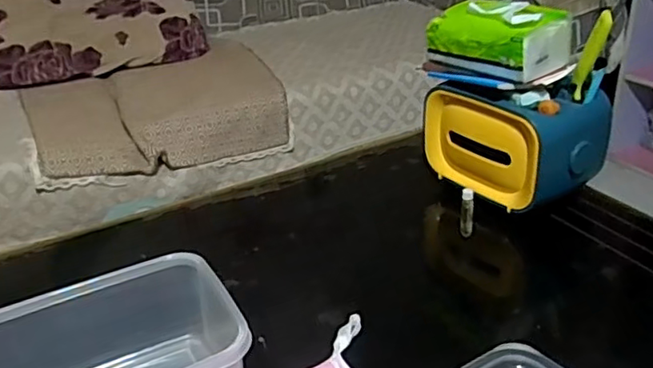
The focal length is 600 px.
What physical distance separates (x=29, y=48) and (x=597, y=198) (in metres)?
1.379

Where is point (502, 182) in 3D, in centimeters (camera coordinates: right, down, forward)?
(21.5, -0.1, 73.6)

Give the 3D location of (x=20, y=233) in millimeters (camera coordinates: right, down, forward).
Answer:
(-608, 98, 1196)

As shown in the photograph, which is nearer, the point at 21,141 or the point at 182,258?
the point at 182,258

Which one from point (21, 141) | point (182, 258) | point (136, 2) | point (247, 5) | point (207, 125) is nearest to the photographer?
point (182, 258)

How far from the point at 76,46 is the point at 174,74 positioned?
0.250 m

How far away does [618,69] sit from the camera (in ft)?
7.221

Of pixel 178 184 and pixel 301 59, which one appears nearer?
pixel 178 184

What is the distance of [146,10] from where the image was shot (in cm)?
165.3

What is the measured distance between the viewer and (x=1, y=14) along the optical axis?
1571 mm

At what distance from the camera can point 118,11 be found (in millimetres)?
1644

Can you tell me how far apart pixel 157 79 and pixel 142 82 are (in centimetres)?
3.9

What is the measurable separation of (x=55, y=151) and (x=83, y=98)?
0.298 metres

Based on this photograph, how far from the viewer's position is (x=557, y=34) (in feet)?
2.265

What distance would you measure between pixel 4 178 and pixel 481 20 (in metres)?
0.925

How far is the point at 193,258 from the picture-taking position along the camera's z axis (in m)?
0.557

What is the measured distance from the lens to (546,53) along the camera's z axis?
0.687 m

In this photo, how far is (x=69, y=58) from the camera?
153.4cm

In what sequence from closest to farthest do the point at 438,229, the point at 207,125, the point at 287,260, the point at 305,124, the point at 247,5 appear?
the point at 287,260 → the point at 438,229 → the point at 207,125 → the point at 305,124 → the point at 247,5

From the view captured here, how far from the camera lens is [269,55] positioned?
1742 millimetres

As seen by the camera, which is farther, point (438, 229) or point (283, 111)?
point (283, 111)

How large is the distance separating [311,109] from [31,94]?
0.690m

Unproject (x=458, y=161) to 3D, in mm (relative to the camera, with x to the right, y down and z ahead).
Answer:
(173, -30, 788)
